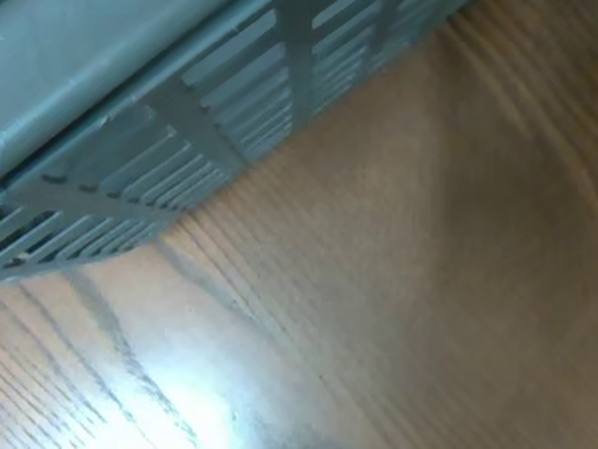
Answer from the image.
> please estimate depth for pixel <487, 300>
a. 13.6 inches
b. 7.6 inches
a. 13.6 inches
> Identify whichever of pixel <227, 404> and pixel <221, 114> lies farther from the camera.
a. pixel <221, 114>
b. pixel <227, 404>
b. pixel <227, 404>
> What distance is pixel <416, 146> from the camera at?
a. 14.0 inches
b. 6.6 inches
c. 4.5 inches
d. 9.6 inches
a. 14.0 inches
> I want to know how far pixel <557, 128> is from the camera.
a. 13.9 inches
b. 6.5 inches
a. 13.9 inches
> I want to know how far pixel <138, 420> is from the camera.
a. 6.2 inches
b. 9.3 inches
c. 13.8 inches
c. 13.8 inches
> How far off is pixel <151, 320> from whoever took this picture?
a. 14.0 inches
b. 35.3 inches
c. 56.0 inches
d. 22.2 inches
a. 14.0 inches
